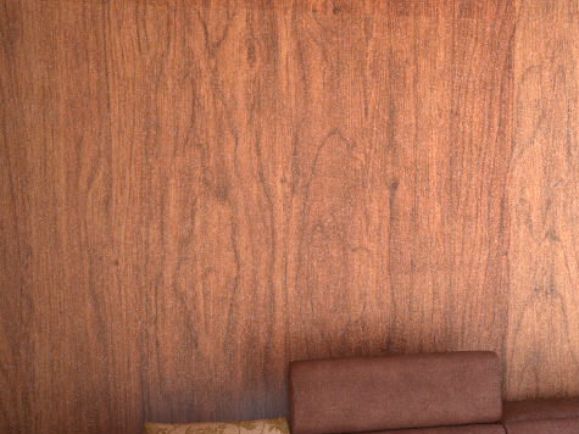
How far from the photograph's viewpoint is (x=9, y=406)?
10.3 ft

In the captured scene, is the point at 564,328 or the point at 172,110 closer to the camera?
the point at 172,110

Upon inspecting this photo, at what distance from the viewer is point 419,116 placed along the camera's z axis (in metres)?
3.27

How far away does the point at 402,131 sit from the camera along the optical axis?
129 inches

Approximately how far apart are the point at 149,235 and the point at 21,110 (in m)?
0.49

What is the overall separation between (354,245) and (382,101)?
17.5 inches

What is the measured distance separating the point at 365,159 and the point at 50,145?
35.4 inches

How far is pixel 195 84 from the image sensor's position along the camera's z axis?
10.3ft

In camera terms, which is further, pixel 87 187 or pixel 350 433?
pixel 350 433

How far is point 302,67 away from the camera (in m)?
3.20

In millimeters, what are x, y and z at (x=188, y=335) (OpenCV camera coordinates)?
(-292, 347, 3218)

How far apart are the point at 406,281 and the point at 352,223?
249 millimetres

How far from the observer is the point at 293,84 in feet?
10.5

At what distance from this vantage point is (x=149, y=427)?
118 inches

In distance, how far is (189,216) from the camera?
3184 mm

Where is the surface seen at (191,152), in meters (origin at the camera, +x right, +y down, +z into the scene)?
(-0.28, -0.18, 3.17)

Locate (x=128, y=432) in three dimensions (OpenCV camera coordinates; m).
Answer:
(-0.46, 0.62, 3.22)

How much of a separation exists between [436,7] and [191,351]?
1.26m

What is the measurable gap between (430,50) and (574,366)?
3.70 ft

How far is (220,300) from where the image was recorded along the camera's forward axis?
10.6 ft
